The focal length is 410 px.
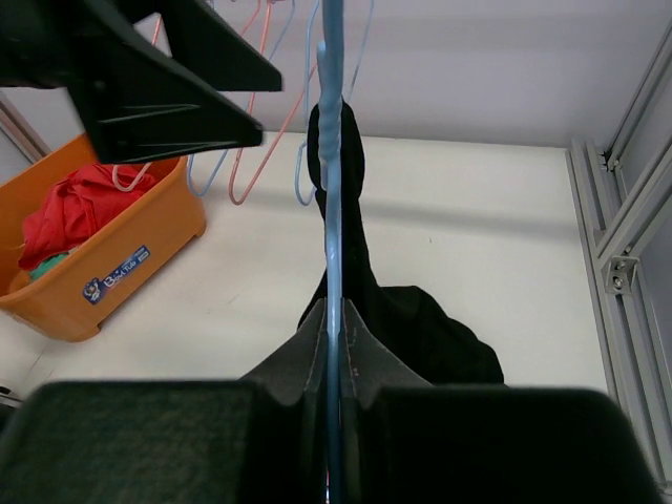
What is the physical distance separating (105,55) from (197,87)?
4.3cm

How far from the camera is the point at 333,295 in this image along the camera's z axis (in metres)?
0.13

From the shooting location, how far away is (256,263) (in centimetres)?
74.6

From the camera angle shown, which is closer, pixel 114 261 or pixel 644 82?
pixel 114 261

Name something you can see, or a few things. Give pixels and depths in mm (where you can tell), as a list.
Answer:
- white label (113,282): 663 mm
- hanger (332,209)
- bin (135,264): 683 mm

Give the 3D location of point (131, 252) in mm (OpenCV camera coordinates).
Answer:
(-335, -8, 665)

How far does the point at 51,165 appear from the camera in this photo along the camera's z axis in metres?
0.75

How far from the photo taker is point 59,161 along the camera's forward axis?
2.488ft

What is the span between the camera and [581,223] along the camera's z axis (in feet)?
2.32

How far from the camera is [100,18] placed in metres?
0.18

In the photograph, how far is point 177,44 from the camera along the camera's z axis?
0.909ft

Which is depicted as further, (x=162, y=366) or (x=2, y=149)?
(x=2, y=149)

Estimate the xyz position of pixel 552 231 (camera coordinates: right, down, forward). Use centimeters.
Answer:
(37.6, -4.5, 70.9)

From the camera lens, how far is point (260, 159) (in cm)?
93.6

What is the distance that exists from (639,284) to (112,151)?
0.68 m

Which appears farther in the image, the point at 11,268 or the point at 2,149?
the point at 2,149

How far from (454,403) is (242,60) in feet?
0.99

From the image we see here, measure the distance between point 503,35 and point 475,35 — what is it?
0.05 metres
